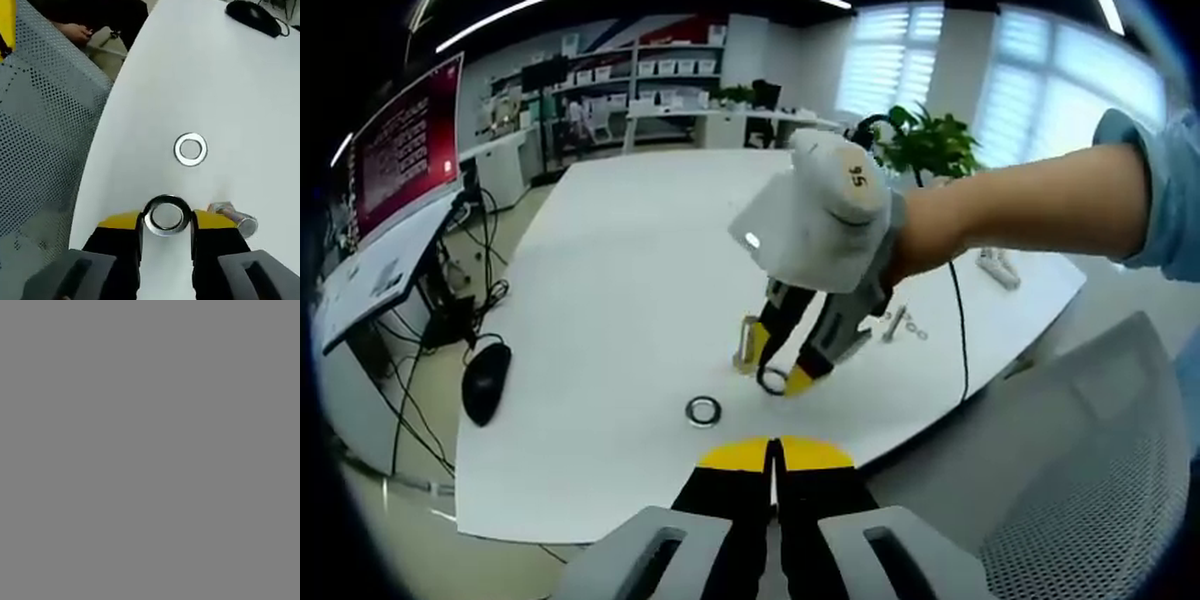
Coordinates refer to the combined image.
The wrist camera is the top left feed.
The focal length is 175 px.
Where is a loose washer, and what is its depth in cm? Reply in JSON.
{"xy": [191, 148], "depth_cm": 18.9}
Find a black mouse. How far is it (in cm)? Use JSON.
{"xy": [253, 16], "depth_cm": 23.1}
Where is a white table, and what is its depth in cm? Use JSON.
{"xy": [280, 102], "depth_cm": 20.2}
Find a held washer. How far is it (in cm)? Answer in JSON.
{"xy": [165, 214], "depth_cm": 17.0}
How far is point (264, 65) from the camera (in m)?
0.221
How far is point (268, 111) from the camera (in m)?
0.199
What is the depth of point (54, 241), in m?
0.183
